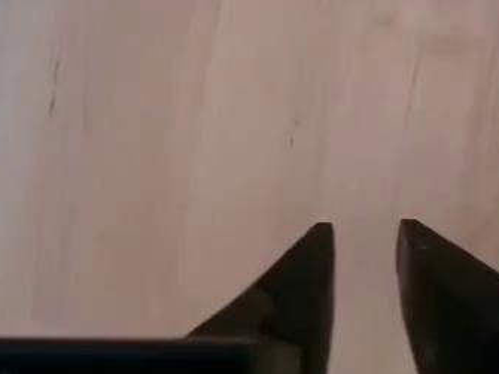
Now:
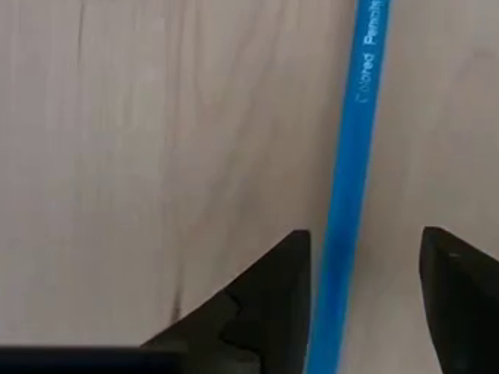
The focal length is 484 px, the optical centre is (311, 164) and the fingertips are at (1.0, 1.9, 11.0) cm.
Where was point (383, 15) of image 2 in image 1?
out of view
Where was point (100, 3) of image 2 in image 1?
[431, 61]
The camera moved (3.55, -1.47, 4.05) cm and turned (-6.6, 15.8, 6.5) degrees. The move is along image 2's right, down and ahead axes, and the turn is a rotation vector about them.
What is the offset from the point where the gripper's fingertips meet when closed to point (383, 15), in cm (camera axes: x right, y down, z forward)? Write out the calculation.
Match in image 1: out of view, so can't triangulate
Depth by eye ~ 10.2 cm
Right of the camera = (x - centre x) * depth / focal length = (383 - 311) * 10.2 / 484 = 1.5 cm
Down from the camera = (y - centre y) * depth / focal length = (15 - 164) * 10.2 / 484 = -3.1 cm
From the fingertips = (right, down, depth) - fingertips = (1.5, -3.1, 10.2) - (1.0, 1.9, 11.0) = (0.5, -5.0, -0.8) cm
If I closed now, would that point be between the fingertips? no
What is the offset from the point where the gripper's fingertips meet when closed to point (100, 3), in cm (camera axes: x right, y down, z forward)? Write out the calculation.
Match in image 1: (431, 61)
Lens distortion: small
Without the rotation = (431, 61) rotated by (6.6, -15.8, -6.5) degrees = (281, -1)
Parallax in x = 281 - 100 = 181 px
Pixels from centre = 281 - 311 = -30 px
Depth = (focal length * move right - pixels from centre * move ahead) / parallax = (484 * 3.55 - (-30) * 4.05) / 181 = (1718.2 - (-121.5)) / 181 = 1839.7 / 181 = 10.2 cm
Right of the camera = (x - centre x) * depth / focal length = (100 - 311) * 10.2 / 484 = -4.4 cm
Down from the camera = (y - centre y) * depth / focal length = (3 - 164) * 10.2 / 484 = -3.4 cm
From the fingertips = (right, down, depth) - fingertips = (-4.4, -3.4, 10.2) - (1.0, 1.9, 11.0) = (-5.4, -5.3, -0.8) cm
If I closed now, would that point be between the fingertips? no
